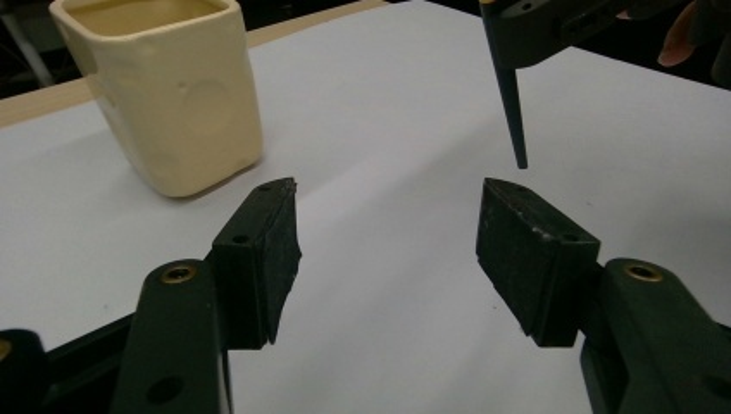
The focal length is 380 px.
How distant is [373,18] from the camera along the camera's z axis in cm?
51.3

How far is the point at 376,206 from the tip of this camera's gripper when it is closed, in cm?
14.4

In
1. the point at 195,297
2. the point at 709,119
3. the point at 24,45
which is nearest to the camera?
the point at 195,297

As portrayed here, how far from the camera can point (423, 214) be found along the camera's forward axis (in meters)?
0.25

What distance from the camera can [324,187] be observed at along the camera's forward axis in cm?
26.8

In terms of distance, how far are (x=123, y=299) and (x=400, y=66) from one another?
33.9cm

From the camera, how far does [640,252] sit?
0.23 metres

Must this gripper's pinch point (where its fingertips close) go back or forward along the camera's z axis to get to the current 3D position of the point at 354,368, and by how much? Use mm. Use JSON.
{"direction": "forward", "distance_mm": 67}

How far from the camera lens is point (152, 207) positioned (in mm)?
247

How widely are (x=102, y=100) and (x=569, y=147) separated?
341 millimetres

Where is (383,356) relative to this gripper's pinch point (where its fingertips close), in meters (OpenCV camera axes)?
(-0.001, 0.071, 0.072)

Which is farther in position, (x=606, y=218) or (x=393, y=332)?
(x=606, y=218)

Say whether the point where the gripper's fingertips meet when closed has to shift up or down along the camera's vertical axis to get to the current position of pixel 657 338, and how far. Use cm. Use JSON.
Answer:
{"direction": "down", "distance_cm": 1.7}

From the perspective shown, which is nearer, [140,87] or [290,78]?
[140,87]

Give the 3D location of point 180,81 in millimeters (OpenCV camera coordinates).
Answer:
(-99, -67, 200)

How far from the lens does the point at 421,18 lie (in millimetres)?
520

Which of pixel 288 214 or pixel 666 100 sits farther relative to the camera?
pixel 666 100

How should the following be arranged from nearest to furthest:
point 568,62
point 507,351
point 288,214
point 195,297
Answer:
point 195,297
point 288,214
point 507,351
point 568,62

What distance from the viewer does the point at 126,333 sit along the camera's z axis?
0.225 ft

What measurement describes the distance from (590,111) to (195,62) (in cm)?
34.6

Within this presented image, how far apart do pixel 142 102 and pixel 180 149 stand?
0.113 feet

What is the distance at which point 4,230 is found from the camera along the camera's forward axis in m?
0.23

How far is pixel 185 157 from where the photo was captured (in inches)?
8.92

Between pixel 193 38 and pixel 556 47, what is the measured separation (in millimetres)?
172

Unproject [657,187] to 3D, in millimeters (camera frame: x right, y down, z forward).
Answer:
(222, -15, 282)

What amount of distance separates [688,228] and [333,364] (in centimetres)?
25.4

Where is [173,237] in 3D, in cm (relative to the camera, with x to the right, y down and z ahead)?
(-11.9, 1.9, 23.0)
